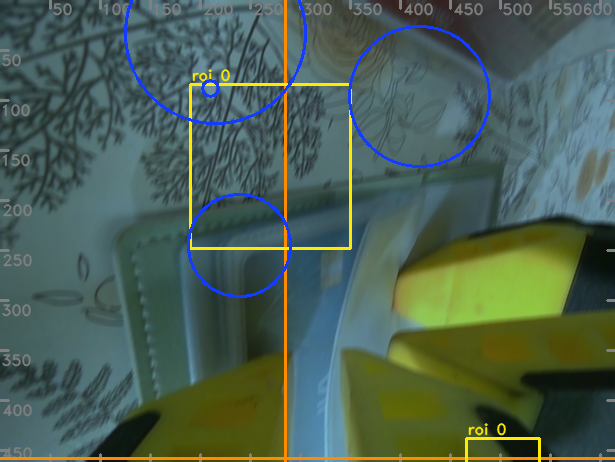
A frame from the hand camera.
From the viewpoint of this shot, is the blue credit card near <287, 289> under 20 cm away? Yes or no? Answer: Yes.
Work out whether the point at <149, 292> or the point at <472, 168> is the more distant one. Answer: The point at <472, 168>.
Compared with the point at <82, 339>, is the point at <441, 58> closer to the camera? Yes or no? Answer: No.
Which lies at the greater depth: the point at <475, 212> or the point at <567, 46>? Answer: The point at <475, 212>.
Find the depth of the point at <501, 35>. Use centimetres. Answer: Roughly 11.4 cm.
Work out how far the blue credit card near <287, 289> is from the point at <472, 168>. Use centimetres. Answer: Roughly 10.3 cm.
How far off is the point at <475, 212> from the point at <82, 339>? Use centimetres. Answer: Roughly 15.2 cm.
